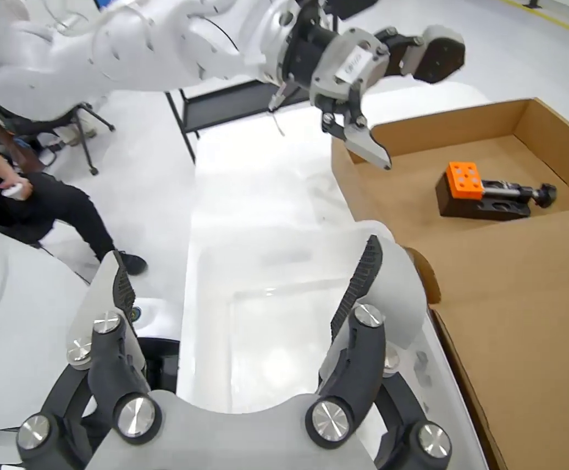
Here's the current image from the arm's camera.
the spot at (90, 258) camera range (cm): 118.7
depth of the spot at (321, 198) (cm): 42.6
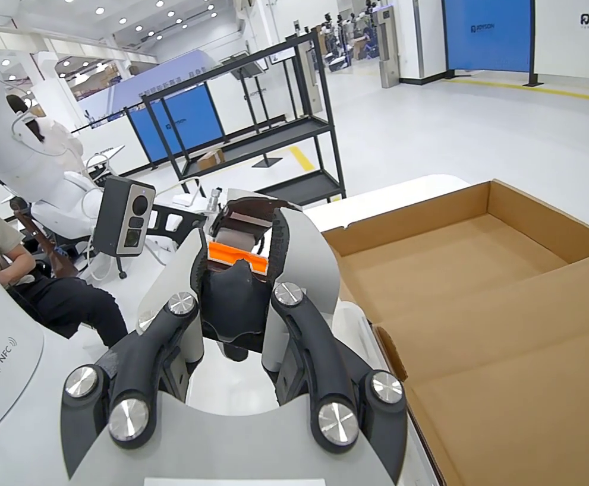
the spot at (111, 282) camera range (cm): 184.5
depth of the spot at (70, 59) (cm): 371.1
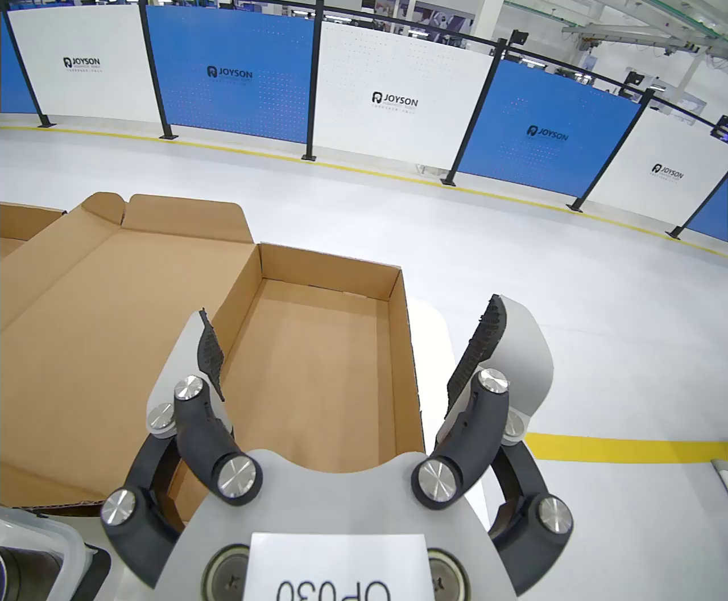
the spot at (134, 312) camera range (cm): 27.6
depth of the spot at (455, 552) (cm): 4.8
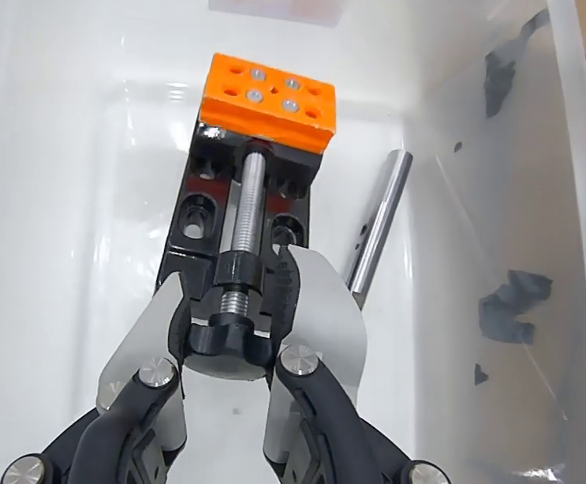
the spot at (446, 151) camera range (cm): 20.2
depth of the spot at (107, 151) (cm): 19.0
